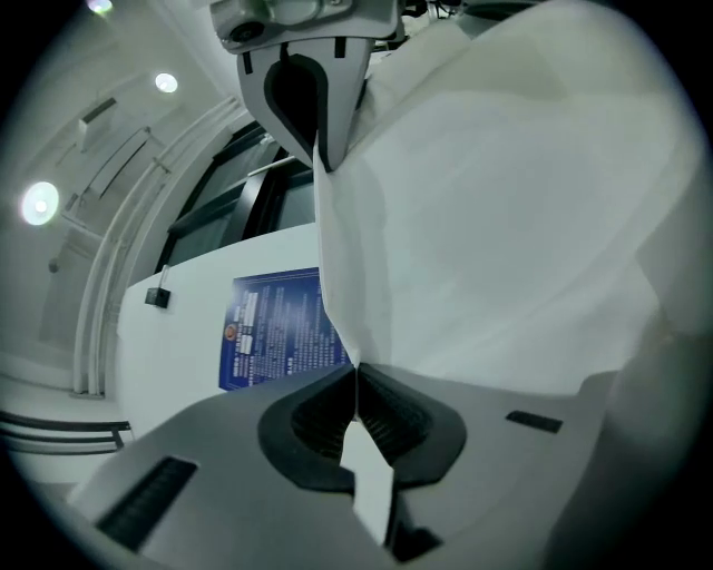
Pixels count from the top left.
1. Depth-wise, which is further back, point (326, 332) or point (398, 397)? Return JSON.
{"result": "point (326, 332)"}
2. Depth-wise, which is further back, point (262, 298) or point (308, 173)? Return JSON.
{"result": "point (308, 173)"}
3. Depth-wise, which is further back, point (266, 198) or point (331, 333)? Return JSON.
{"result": "point (266, 198)"}
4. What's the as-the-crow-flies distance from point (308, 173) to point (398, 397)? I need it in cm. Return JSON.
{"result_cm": 153.2}
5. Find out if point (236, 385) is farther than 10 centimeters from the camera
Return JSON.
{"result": true}
